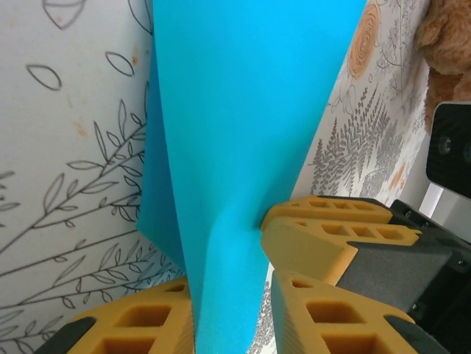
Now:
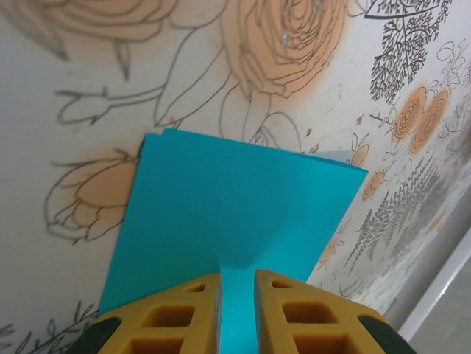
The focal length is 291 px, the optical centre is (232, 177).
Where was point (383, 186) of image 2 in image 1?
[328, 111]
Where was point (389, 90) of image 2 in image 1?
out of view
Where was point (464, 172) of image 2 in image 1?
[414, 122]
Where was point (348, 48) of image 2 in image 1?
out of view
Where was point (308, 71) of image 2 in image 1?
out of view
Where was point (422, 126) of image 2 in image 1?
[356, 43]
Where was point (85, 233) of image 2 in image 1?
moved
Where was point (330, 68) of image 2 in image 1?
out of view
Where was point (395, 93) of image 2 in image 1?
out of view
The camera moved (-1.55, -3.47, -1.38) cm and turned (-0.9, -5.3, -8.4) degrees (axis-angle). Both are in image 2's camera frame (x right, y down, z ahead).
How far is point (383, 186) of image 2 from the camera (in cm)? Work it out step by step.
In image 1: (328, 111)
Lens distortion: small
With the camera's turn undone = (328, 111) rotated by (0.9, 5.3, 8.4) degrees = (369, 121)
Shift in y = 121 - 186 = -65 px
Pixels from centre = 121 - 177 = -56 px
Depth = (focal length × move down - pixels from centre × move ahead) / shift = (291 × (-3.47) - (-56) × (-1.38)) / (-65) = (-1009.77 - 77.28) / (-65) = -1087.05 / (-65) = 16.7 cm
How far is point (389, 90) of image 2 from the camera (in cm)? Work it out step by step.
In image 1: out of view, so can't triangulate
Estimated depth ≈ 11.3 cm
